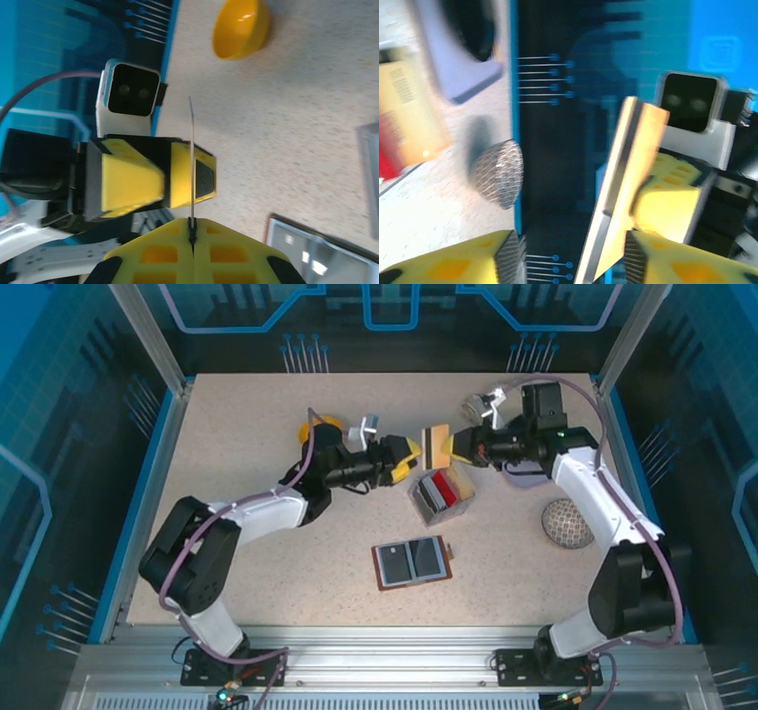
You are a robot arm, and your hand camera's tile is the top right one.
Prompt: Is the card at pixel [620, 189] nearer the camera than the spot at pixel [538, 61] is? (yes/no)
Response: Yes

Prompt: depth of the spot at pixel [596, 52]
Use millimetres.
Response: 637

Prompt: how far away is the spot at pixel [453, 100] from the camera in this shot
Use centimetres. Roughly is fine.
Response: 37

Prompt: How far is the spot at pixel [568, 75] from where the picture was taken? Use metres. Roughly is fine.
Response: 0.65

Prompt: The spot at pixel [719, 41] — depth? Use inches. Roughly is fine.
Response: 23

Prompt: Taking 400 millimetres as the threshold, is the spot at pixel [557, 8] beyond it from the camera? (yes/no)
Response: Yes

